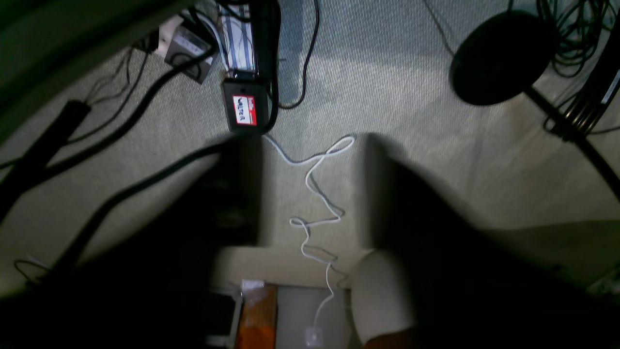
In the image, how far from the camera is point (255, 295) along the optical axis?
53.04 inches

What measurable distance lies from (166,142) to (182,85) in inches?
7.19

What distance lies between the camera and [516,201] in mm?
834

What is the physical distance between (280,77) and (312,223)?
54.5 cm

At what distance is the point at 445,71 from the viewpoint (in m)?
0.571

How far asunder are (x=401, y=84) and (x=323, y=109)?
0.185 meters

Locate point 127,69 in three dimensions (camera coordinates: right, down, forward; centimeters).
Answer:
(-40.4, -23.2, 58.2)

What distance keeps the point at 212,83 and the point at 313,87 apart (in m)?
0.232

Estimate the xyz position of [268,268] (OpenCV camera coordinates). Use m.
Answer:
(-0.188, 0.416, 1.184)

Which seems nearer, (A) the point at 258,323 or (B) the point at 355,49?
(B) the point at 355,49

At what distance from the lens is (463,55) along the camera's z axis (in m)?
0.514

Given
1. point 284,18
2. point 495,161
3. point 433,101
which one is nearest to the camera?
point 284,18

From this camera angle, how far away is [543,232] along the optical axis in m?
0.940

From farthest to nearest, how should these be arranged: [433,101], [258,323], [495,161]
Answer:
[258,323] > [495,161] > [433,101]

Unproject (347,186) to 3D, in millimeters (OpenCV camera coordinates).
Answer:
(113, 38, 831)

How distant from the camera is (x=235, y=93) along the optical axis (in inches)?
22.92

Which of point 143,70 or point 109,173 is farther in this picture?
point 109,173

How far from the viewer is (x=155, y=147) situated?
0.724 m

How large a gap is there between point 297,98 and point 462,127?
1.362ft

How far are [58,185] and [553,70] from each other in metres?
1.346

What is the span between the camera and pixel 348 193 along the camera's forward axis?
85.2 cm

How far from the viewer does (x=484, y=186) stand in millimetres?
793

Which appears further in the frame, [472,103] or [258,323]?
[258,323]
